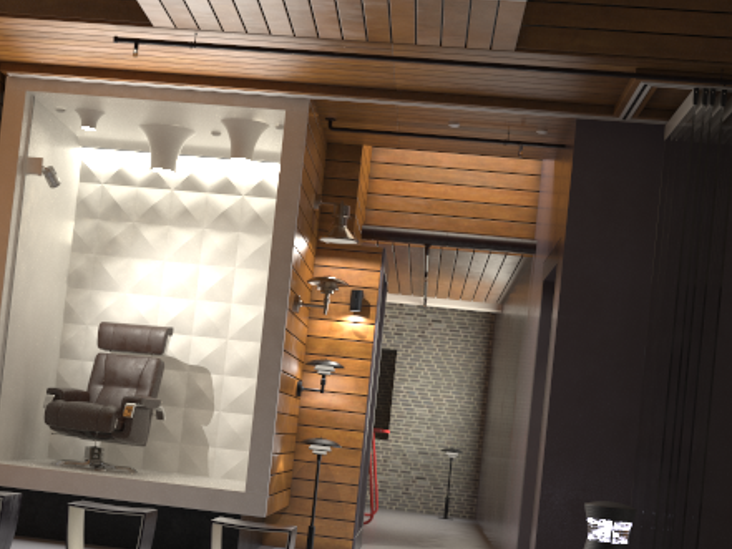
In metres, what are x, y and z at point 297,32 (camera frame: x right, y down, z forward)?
(-0.38, -1.33, 8.15)

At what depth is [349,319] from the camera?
36.3 feet

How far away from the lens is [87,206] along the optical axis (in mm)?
11152

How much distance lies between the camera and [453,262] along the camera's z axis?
43.8 ft

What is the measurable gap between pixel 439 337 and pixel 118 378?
877cm

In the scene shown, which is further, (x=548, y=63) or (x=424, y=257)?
(x=424, y=257)

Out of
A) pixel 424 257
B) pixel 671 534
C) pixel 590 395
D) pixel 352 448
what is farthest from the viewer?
pixel 424 257

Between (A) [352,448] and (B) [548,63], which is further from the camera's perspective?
(A) [352,448]

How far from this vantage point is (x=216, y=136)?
34.7 ft

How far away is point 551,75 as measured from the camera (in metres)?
8.63

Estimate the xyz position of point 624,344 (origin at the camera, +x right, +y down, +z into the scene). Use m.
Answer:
(1.60, 0.44, 9.38)

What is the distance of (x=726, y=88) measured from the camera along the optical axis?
833cm

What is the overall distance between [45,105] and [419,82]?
8.77 ft

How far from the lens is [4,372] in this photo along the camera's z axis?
9.60 meters

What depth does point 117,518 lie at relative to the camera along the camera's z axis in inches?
371

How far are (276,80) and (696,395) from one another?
3.22m

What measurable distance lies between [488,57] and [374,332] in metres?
3.21

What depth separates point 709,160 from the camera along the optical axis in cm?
853

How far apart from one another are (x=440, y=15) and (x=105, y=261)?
4384 millimetres

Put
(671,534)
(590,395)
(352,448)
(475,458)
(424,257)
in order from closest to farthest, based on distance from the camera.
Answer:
(671,534) → (590,395) → (352,448) → (424,257) → (475,458)

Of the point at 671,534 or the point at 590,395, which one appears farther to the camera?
the point at 590,395

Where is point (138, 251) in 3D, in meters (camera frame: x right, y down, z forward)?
(-1.73, -0.18, 11.11)

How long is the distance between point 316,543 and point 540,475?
2174 millimetres
